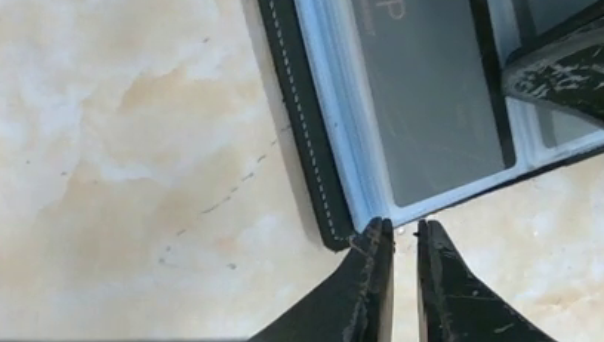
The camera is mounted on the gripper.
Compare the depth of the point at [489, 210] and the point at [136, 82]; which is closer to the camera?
point at [136, 82]

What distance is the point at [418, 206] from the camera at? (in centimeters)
21.1

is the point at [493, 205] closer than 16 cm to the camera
No

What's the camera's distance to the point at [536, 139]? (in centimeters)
22.8

